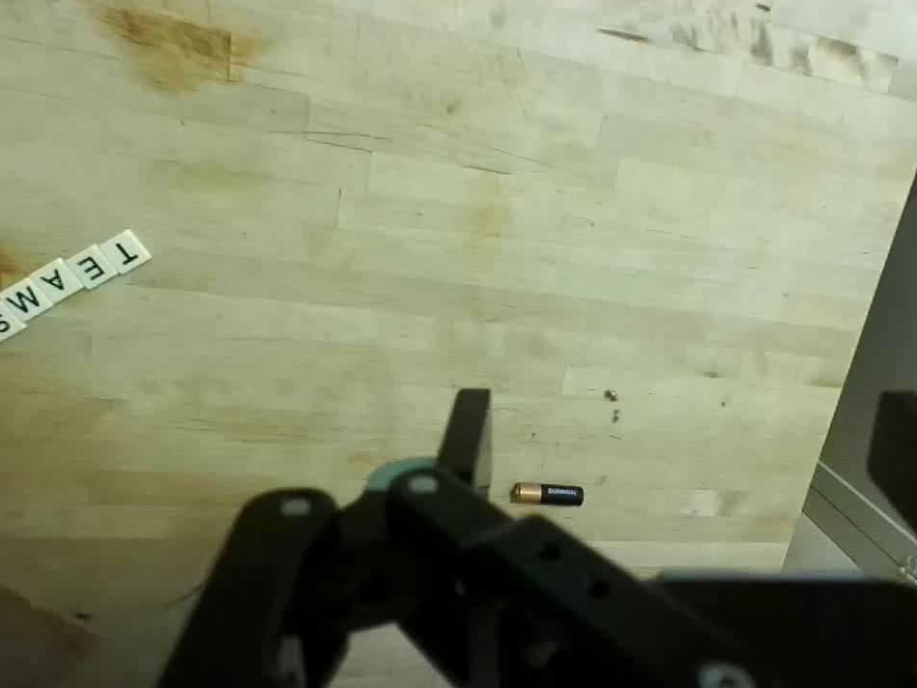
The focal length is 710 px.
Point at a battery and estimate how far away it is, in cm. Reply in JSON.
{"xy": [548, 494], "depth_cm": 49.6}
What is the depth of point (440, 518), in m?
0.106
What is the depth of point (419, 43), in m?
0.388
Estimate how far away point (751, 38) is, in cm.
43.4
